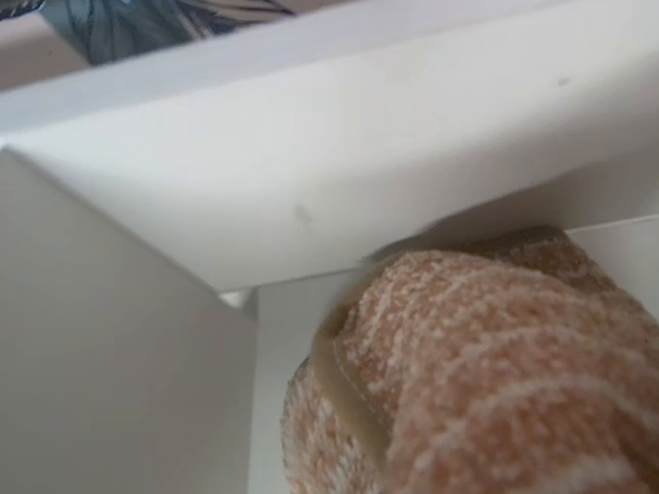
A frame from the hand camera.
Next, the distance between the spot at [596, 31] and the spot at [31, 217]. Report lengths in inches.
4.4 inches.
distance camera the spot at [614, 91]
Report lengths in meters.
0.093 meters.
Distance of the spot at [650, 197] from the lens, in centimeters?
12.7 centimeters.
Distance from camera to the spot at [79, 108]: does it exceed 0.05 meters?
Yes.
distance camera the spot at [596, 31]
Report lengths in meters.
0.081 meters.
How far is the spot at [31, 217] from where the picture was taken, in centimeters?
11.2 centimeters.
